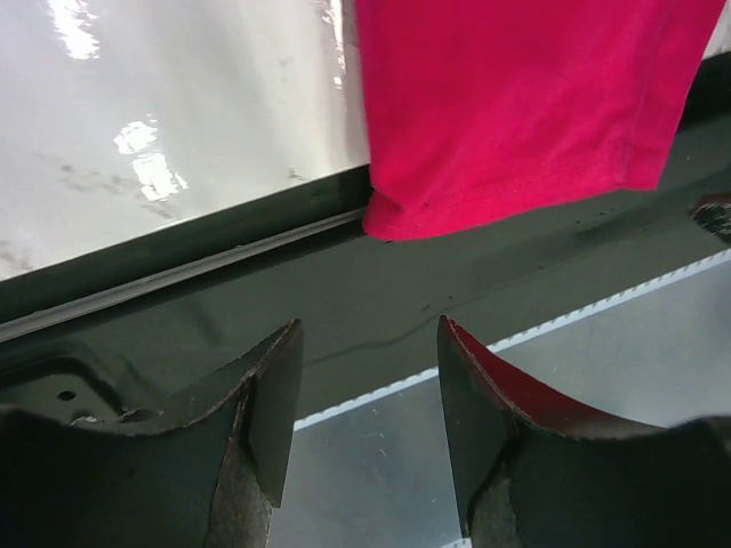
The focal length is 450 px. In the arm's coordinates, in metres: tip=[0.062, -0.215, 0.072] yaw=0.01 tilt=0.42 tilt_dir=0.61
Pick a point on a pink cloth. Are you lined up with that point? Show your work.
Pink cloth: pixel (508, 107)
Spot straight below the gripper: (317, 235)
Error right in the picture ~ 0.077 m
Error up in the picture ~ 0.052 m
Picture right, in the arm's axes = (cos(yaw), sin(yaw)) = (cos(0.01), sin(0.01)) = (1.000, 0.010)
Picture up, in the arm's axes = (-sin(yaw), cos(yaw)) = (-0.010, 1.000)
Move = error right * picture right + error up * picture up = 0.077 * (1.000, 0.010) + 0.052 * (-0.010, 1.000) = (0.076, 0.053) m
Goal = tip + move = (0.062, -0.215) + (0.076, 0.053) = (0.138, -0.162) m
Distance to move = sqrt(0.076**2 + 0.053**2) = 0.093 m
Lined up (within 0.02 m)? 0.093 >= 0.02, so no
